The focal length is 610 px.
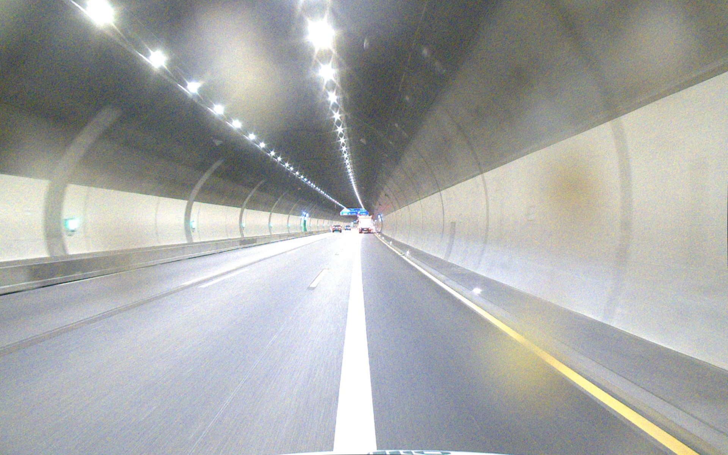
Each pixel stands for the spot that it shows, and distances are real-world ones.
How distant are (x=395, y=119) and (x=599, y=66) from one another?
60.9 ft

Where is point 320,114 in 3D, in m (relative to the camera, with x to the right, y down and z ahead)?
(-3.03, -6.38, 37.49)

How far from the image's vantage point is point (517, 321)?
9.59m

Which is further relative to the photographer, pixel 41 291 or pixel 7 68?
pixel 7 68

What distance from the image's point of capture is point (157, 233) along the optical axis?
127 feet

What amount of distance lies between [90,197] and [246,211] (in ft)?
126

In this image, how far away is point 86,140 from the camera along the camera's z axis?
25.9 metres

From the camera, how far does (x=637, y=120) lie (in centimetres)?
861

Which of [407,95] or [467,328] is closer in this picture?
[467,328]

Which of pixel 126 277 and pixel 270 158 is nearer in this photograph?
pixel 126 277

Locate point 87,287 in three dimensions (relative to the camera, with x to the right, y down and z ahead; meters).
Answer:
(-6.63, 1.41, 14.34)

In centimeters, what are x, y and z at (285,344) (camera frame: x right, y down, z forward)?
(-108, 146, 782)

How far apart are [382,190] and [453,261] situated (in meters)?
46.4

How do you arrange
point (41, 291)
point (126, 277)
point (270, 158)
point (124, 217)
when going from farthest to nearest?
1. point (270, 158)
2. point (124, 217)
3. point (126, 277)
4. point (41, 291)

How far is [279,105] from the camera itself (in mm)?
35925

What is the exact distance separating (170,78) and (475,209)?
13792 millimetres

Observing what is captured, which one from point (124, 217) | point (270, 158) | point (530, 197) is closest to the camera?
point (530, 197)

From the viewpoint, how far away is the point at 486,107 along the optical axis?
1569 cm

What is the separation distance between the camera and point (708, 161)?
714 cm

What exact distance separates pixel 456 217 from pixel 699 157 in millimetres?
18084

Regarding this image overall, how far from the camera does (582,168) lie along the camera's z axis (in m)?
11.0

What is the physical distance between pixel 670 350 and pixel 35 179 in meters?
23.6

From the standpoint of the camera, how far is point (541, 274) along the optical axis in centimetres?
1290
